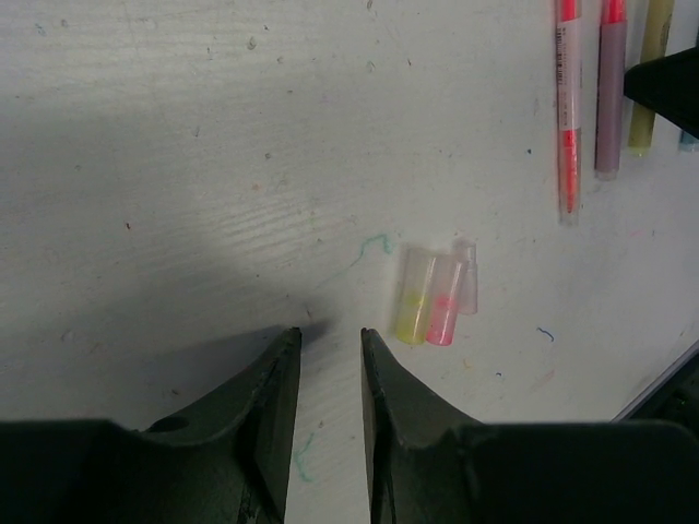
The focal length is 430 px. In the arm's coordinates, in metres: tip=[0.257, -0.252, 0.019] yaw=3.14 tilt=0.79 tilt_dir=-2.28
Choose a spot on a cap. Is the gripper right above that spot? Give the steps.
Cap: pixel (413, 302)
Going straight down, the gripper lands at: (317, 325)
Error right in the image ~ 0.047 m
Error up in the image ~ -0.001 m
Image right, in the arm's axes = (cos(yaw), sin(yaw)) = (cos(3.14), sin(3.14)) = (-1.000, 0.002)
Image up, in the arm's axes = (-sin(yaw), cos(yaw)) = (-0.002, -1.000)
Move = error right * image right + error up * image up = 0.047 * (-1.000, 0.002) + (-0.001) * (-0.002, -1.000) = (-0.047, 0.001) m
New position = tip + move = (0.257, -0.252) + (-0.047, 0.001) = (0.210, -0.251) m
Length of the move = sqrt((-0.047)**2 + 0.001**2) = 0.047 m
Lined up (within 0.02 m)? 0.047 >= 0.02, so no
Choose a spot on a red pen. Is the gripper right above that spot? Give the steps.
Red pen: pixel (569, 57)
Going straight down, the gripper lands at: (317, 325)
Error right in the image ~ 0.129 m
Error up in the image ~ 0.104 m
Image right, in the arm's axes = (cos(yaw), sin(yaw)) = (cos(3.14), sin(3.14)) = (-1.000, 0.002)
Image up, in the arm's axes = (-sin(yaw), cos(yaw)) = (-0.002, -1.000)
Move = error right * image right + error up * image up = 0.129 * (-1.000, 0.002) + 0.104 * (-0.002, -1.000) = (-0.129, -0.104) m
New position = tip + move = (0.257, -0.252) + (-0.129, -0.104) = (0.128, -0.356) m
Length of the move = sqrt((-0.129)**2 + (-0.104)**2) = 0.166 m
Lined up (within 0.02 m)? 0.166 >= 0.02, so no
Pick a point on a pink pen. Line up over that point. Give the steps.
Pink pen: pixel (613, 32)
Going straight down, the gripper lands at: (317, 325)
Error right in the image ~ 0.164 m
Error up in the image ~ 0.119 m
Image right, in the arm's axes = (cos(yaw), sin(yaw)) = (cos(3.14), sin(3.14)) = (-1.000, 0.002)
Image up, in the arm's axes = (-sin(yaw), cos(yaw)) = (-0.002, -1.000)
Move = error right * image right + error up * image up = 0.164 * (-1.000, 0.002) + 0.119 * (-0.002, -1.000) = (-0.164, -0.119) m
New position = tip + move = (0.257, -0.252) + (-0.164, -0.119) = (0.093, -0.371) m
Length of the move = sqrt((-0.164)**2 + (-0.119)**2) = 0.203 m
Lined up already (within 0.02 m)? 0.203 >= 0.02, so no
